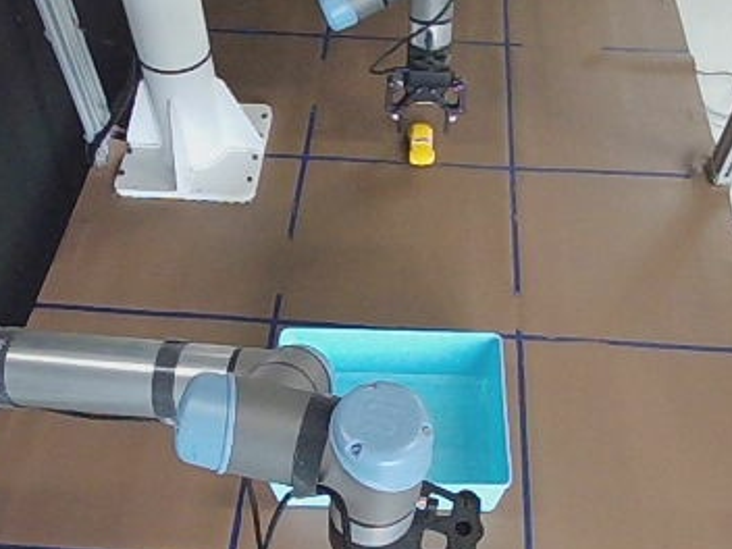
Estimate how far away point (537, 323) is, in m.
1.26
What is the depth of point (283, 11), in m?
1.76
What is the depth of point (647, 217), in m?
1.40
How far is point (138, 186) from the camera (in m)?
1.42
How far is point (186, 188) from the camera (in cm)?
140.8
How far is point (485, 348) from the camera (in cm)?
113.9
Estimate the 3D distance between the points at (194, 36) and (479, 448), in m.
0.80
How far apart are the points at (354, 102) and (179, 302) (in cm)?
59.5
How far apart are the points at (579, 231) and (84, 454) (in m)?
0.91
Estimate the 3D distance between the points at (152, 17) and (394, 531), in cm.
95.0
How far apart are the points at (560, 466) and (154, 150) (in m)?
0.95
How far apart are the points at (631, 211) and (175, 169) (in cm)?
83.9
